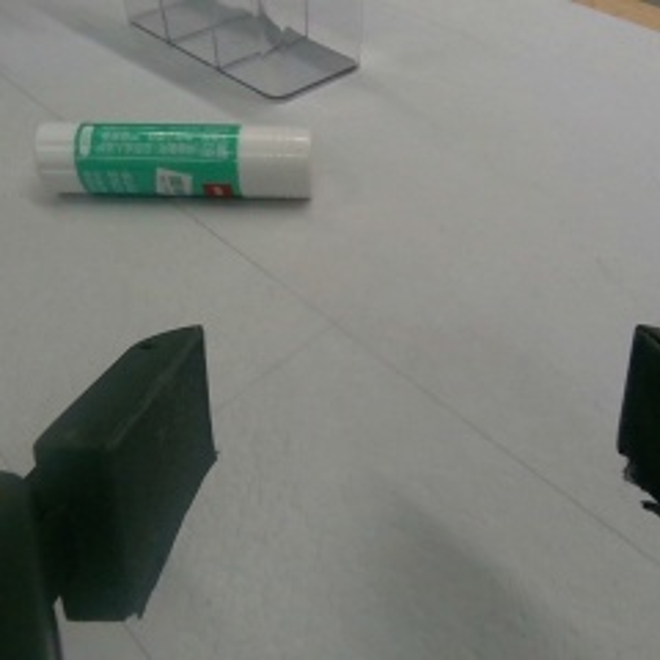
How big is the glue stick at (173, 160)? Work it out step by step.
True span ~ 9.4 cm
Edges: (37, 160), (309, 160)
Span in pixels = 309 - 37 = 272 px
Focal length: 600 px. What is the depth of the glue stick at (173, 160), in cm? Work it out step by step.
Depth = focal length * true span / span in pixels = 600 * 9.4 / 272 = 20.7 cm
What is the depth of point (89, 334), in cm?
17.9
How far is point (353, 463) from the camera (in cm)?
15.4
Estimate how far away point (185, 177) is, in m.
0.210
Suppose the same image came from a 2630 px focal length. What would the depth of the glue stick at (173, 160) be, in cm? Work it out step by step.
Depth = focal length * true span / span in pixels = 2630 * 9.4 / 272 = 90.9 cm
